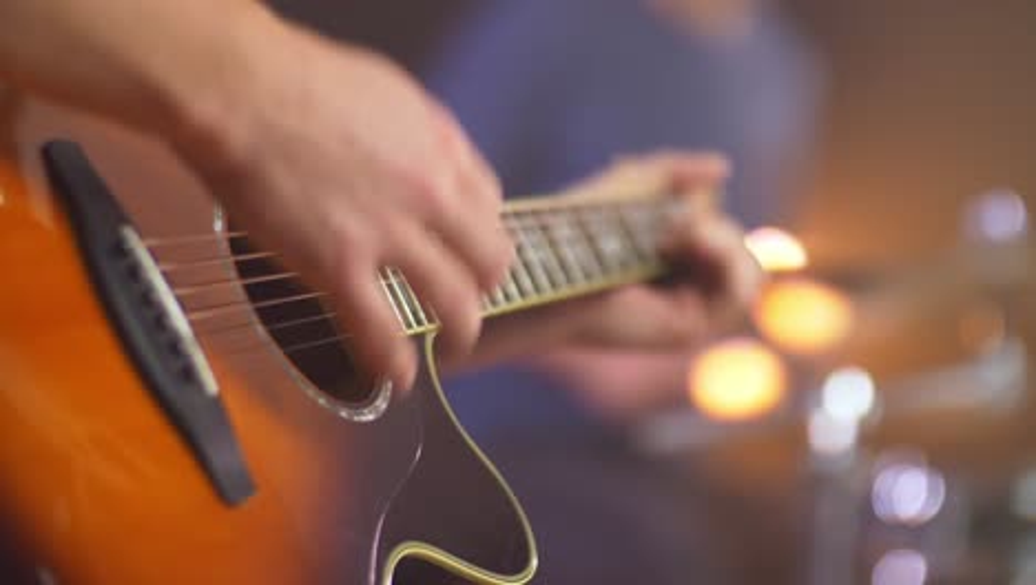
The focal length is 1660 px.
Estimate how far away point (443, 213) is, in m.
0.744
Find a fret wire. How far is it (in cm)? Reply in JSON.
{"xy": [530, 258], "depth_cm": 90.6}
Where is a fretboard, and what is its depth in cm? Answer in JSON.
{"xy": [558, 255], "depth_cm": 95.2}
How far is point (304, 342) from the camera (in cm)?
73.2
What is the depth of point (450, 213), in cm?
74.7
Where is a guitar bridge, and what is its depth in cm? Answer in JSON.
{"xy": [149, 320], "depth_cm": 68.0}
